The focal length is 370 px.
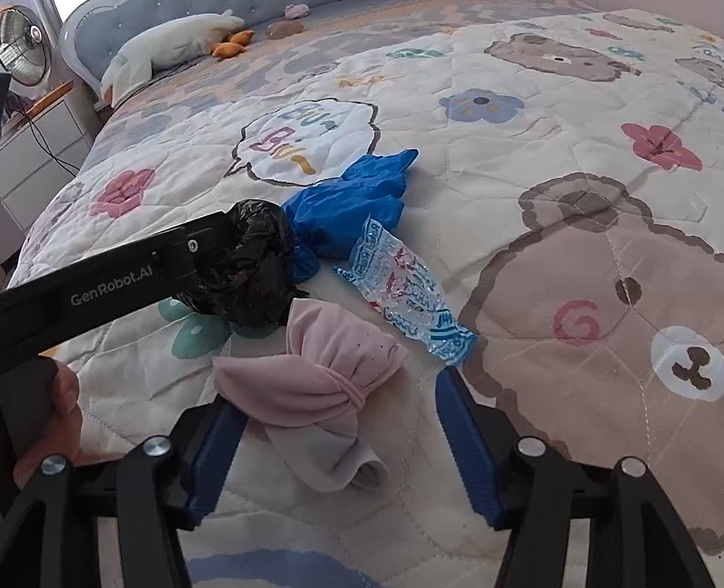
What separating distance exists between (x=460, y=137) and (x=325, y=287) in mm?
172

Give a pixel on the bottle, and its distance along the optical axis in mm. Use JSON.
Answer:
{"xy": [409, 290], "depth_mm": 166}

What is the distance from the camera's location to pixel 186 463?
7.2cm

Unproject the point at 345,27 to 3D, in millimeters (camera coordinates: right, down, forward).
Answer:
(-39, -787, 903)

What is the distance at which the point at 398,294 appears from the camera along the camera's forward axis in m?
0.170

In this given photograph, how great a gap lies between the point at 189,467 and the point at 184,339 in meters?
0.130

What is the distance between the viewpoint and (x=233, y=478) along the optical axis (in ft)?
0.437

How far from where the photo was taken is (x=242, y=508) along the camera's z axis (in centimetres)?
12.4

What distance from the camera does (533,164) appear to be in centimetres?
23.0

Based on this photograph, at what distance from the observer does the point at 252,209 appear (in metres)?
0.166

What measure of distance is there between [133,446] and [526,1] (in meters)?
1.589

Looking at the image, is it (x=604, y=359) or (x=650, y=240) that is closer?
(x=604, y=359)

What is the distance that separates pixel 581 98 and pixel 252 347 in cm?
38.3

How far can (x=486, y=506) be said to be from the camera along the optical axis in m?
0.070

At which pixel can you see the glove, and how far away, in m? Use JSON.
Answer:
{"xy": [348, 211], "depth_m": 0.194}

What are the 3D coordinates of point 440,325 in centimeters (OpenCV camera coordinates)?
(3.2, 1.3, 15.1)

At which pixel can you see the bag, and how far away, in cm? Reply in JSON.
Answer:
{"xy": [251, 266], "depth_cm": 15.9}

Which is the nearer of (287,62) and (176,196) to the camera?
(176,196)

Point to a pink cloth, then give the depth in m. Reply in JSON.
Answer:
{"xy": [318, 387], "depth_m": 0.119}

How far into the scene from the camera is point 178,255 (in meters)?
0.125

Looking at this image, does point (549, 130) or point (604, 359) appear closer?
point (604, 359)
